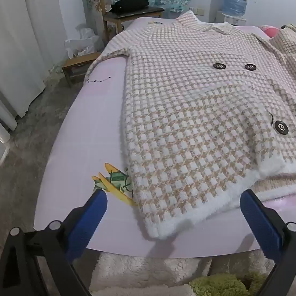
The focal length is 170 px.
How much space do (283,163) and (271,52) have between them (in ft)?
1.451

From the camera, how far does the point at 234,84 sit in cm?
24.3

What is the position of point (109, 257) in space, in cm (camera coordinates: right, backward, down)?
(-5.0, -16.2, 12.9)

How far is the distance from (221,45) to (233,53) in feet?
0.228

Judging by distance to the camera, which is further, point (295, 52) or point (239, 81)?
point (295, 52)

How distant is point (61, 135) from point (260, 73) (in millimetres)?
426

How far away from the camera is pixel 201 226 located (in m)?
0.165

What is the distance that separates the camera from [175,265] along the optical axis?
0.152 metres

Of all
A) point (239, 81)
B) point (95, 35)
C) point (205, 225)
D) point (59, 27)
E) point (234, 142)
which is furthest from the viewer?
point (95, 35)

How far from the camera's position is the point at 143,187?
181 millimetres

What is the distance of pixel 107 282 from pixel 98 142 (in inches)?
7.65

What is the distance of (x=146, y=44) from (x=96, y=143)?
0.994ft

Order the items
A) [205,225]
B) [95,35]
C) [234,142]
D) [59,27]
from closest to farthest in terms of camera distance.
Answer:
[205,225], [234,142], [59,27], [95,35]

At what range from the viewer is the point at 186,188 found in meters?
0.173

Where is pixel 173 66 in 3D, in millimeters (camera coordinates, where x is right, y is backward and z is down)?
(49, -313, -170)

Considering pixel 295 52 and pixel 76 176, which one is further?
pixel 295 52

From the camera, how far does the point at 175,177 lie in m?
0.181

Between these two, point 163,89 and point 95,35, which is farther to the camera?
point 95,35

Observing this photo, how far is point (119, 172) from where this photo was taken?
214 mm

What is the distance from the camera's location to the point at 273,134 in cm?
16.7

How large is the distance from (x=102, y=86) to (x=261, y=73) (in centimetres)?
35.2

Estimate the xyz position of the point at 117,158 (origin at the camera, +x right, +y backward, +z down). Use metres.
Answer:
(-0.042, -0.225, 0.015)

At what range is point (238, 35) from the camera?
421 mm
